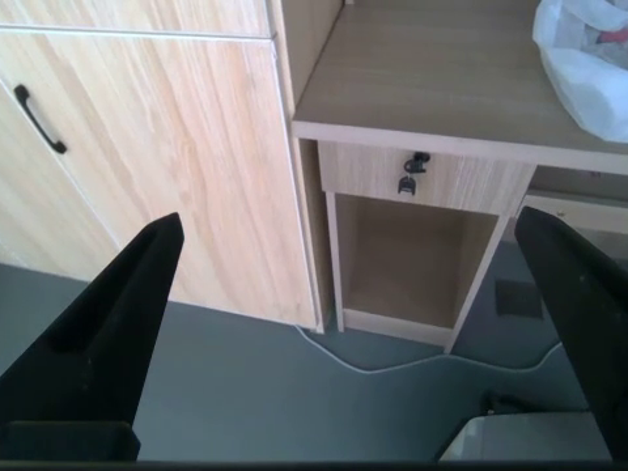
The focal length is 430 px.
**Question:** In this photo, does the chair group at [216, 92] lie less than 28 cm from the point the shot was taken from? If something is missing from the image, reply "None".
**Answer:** None

